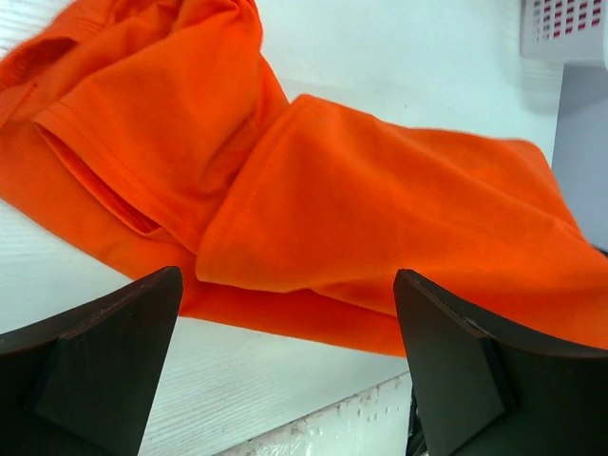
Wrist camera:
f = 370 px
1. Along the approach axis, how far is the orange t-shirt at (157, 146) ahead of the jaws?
8.2 centimeters.
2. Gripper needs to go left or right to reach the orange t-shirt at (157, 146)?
Left.
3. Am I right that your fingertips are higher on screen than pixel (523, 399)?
Yes.
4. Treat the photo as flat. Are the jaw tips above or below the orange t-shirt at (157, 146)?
Below.
